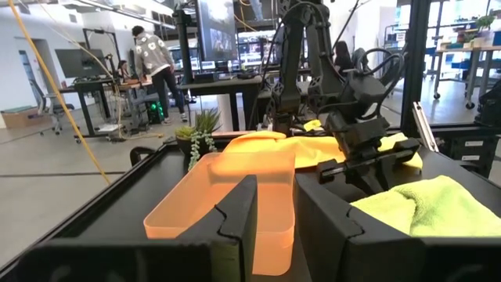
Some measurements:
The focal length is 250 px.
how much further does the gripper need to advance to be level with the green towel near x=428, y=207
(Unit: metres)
0.199 m.
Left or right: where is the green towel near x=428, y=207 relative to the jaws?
Right.
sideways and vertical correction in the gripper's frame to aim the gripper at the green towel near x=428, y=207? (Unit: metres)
Right 0.231 m, down 0.146 m.
